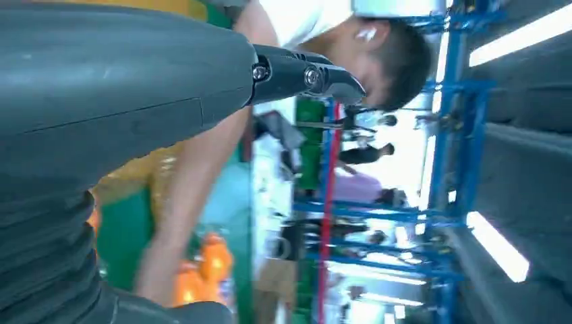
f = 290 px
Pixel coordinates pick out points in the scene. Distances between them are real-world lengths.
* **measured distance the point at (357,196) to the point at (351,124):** 110 centimetres
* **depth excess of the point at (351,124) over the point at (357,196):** 83 centimetres
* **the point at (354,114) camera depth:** 327 centimetres
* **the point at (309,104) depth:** 221 centimetres
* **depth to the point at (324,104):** 220 centimetres
